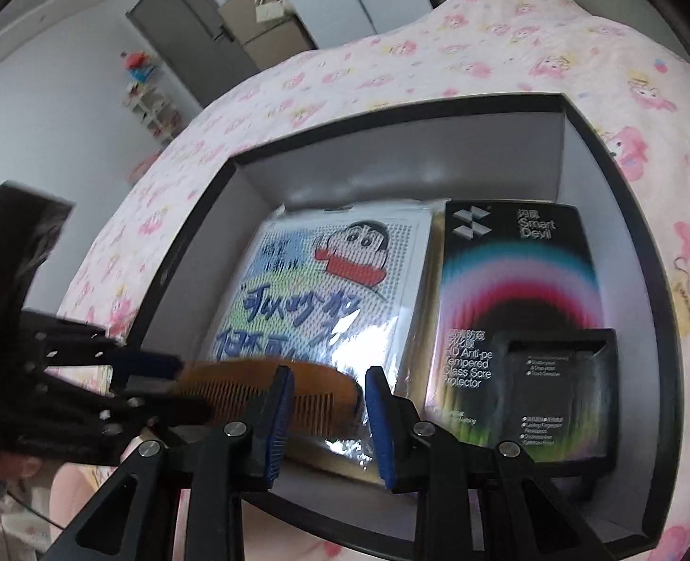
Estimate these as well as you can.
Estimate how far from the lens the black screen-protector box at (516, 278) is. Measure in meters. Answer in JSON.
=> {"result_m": 0.149}
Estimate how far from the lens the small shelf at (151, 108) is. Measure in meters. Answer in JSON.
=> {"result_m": 1.736}
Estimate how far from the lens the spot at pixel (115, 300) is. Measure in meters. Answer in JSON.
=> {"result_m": 0.427}
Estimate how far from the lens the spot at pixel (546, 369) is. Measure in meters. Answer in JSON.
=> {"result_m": 0.117}
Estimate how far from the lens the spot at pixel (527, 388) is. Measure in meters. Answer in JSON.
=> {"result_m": 0.117}
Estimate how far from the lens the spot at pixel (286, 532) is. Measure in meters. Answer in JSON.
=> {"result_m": 0.140}
